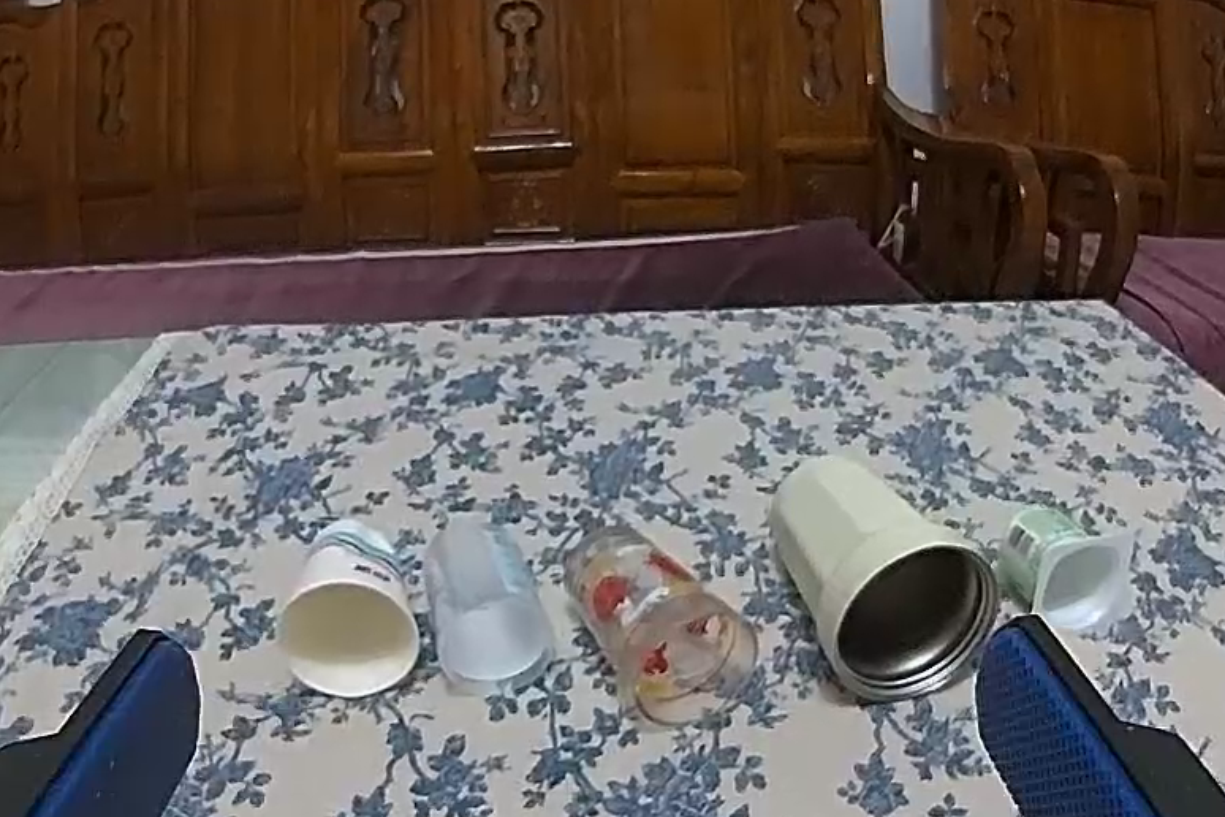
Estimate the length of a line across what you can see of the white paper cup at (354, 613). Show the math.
Physical span ≈ 6.8 cm
Edge pixels: (293, 584), (418, 644)
Apparent span = √((418 - 293)² + (644 - 584)²) = 139 px
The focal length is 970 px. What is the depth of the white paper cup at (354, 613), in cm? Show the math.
Depth = focal length × physical span / apparent span = 970 × 6.8 / 139 = 47.5 cm
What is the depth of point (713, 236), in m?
1.50
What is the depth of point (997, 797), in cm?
39.0
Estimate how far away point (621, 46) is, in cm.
150.8
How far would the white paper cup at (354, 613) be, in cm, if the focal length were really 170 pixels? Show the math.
Depth = focal length × physical span / apparent span = 170 × 6.8 / 139 = 8.3 cm
